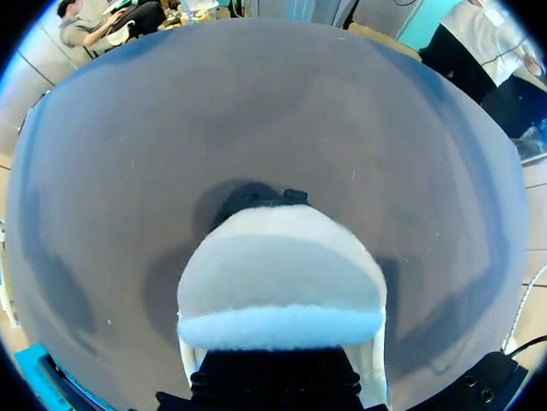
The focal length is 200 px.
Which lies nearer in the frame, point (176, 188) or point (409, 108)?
point (176, 188)

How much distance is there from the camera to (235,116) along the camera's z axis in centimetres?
15.3

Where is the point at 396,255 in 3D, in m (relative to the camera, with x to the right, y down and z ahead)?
(0.108, 0.044, 0.143)

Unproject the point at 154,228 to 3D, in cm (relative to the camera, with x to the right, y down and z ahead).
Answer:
(-9.8, 1.9, 13.7)

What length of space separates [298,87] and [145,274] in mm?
217

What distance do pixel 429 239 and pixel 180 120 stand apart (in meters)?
0.264

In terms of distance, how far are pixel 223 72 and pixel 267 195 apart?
0.137 metres

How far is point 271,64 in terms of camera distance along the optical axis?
0.163m

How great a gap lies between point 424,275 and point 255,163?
194 millimetres

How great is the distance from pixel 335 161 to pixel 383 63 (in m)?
0.182

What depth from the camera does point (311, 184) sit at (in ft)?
0.484

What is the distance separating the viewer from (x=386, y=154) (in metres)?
0.155

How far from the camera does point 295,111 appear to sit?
0.511 ft

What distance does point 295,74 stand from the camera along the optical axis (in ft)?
0.533

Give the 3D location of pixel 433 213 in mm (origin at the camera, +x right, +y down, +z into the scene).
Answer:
(164, 7, 150)

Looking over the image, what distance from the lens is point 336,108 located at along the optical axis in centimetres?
15.9

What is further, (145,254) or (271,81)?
(271,81)

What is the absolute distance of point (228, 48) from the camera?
6.51 inches

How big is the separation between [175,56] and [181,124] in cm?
11.6

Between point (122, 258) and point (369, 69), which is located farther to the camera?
point (369, 69)

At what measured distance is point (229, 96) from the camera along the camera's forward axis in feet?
0.510
